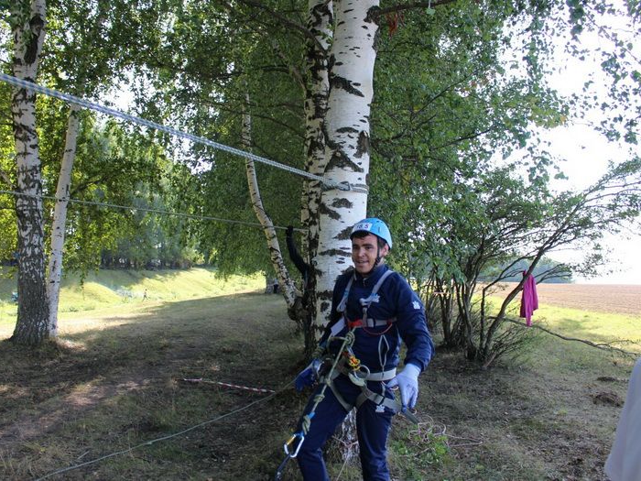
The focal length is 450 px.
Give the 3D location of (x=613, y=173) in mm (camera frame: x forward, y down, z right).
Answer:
(8080, -1180, 5164)

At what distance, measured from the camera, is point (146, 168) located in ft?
34.6

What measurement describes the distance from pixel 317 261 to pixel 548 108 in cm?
356

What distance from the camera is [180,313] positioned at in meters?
18.0

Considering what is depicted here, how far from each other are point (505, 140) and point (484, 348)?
5250mm

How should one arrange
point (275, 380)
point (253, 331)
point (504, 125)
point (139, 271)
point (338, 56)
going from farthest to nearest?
point (139, 271), point (253, 331), point (275, 380), point (504, 125), point (338, 56)

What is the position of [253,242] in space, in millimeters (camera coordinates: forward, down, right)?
(12274, 51, -1834)

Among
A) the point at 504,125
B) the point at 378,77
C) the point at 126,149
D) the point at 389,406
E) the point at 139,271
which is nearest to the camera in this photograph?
the point at 389,406

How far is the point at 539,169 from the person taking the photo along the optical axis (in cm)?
555

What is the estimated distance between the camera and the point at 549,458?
5.33 m

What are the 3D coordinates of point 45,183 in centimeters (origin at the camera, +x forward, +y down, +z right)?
(1137, -144, -699)

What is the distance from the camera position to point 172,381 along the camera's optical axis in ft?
24.4

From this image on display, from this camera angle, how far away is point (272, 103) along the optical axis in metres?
9.03

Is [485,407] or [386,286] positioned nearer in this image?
[386,286]

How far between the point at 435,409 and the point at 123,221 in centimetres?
875

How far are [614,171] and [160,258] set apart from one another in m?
48.2

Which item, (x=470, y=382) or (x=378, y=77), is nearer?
(x=378, y=77)

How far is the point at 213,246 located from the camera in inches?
491

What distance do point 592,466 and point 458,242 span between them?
3.01 metres

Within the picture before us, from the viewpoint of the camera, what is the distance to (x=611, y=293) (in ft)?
136

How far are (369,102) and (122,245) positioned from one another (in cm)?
4056

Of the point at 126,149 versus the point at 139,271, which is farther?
the point at 139,271

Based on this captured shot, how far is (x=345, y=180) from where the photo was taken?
4.32m
